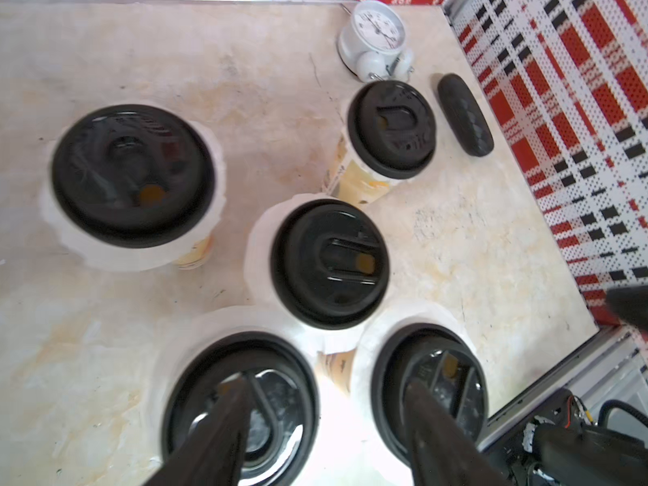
jaw tips to the round black plastic lid located at column 392, row 128 forward along the approach axis: 18.8 cm.
planar gripper move to the round black plastic lid located at column 392, row 128: Right: 5.8 cm, up: 6.2 cm.
